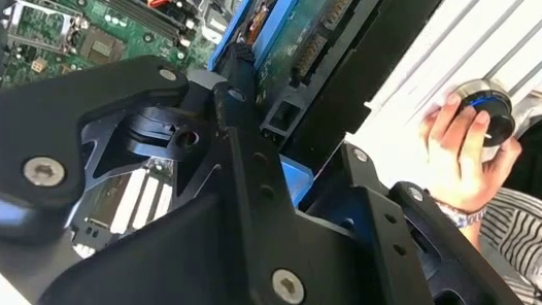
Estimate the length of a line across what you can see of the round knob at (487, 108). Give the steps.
True size ≈ 7.4 cm
Opposite edges: (468, 81), (507, 138)
Apparent size = √((507 − 468)² + (138 − 81)²) = 69 px
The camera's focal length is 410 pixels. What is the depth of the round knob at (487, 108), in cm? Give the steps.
Depth = focal length × true size / apparent size = 410 × 7.4 / 69 = 44.0 cm
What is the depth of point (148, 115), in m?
0.10
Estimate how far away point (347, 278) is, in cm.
7.9
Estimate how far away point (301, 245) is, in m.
0.07
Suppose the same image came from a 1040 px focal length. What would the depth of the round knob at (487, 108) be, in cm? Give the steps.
Depth = focal length × true size / apparent size = 1040 × 7.4 / 69 = 111.5 cm
